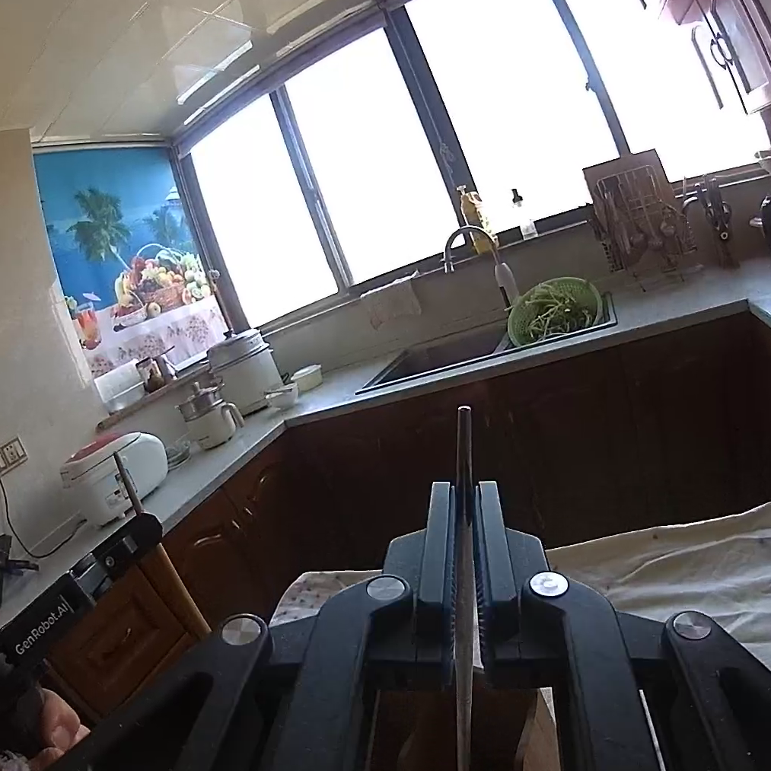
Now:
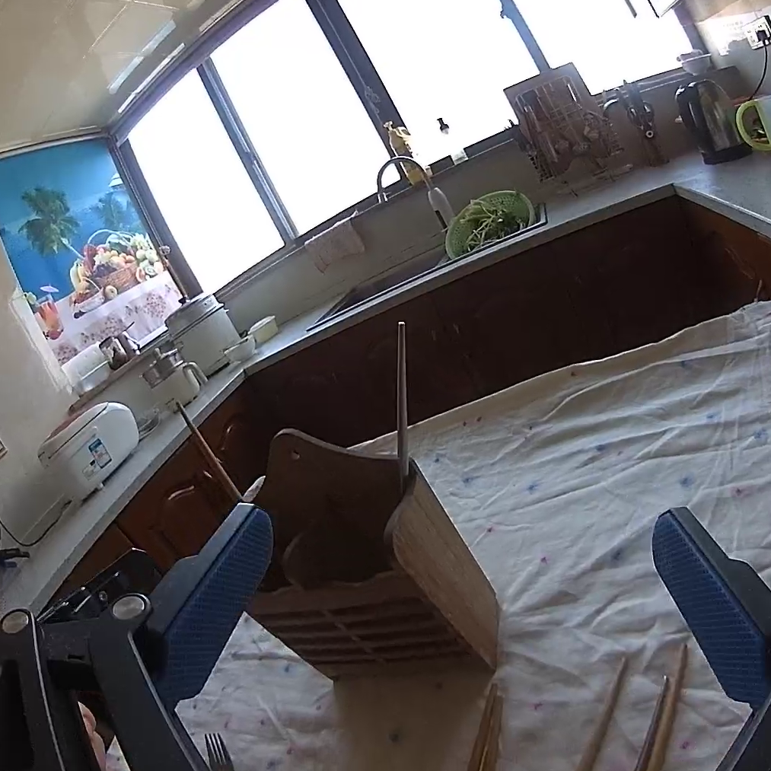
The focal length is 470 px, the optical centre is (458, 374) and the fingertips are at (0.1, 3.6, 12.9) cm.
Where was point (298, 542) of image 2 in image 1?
[413, 740]
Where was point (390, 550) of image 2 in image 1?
out of view
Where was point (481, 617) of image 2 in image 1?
out of view
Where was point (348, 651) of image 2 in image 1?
out of view
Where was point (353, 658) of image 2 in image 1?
out of view
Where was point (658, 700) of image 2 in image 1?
out of view
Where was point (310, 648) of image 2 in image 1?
out of view
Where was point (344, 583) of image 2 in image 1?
out of view
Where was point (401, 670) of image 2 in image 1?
out of view
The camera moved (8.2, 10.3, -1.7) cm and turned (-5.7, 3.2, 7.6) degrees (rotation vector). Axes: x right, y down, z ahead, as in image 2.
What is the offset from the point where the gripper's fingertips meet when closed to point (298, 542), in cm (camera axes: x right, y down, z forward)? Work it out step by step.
In image 1: (413, 740)
Lens distortion: too large to triangulate
Depth ≈ 25.2 cm
Right of the camera ≈ -9.4 cm
Down from the camera ≈ 9.9 cm
From the fingertips = (right, down, depth) - fingertips = (-9.4, 9.9, 25.2) - (0.1, 3.6, 12.9) = (-9.5, 6.3, 12.3) cm
Would the fingertips close on that exact spot? no
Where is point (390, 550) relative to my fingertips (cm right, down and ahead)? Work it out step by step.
In image 1: out of view, so can't triangulate
Depth ≈ 21.9 cm
Right of the camera ≈ -3.4 cm
Down from the camera ≈ 8.7 cm
From the fingertips = (right, down, depth) - fingertips = (-3.4, 8.7, 21.9) - (0.1, 3.6, 12.9) = (-3.5, 5.1, 9.0) cm
Would the fingertips close on that exact spot? no
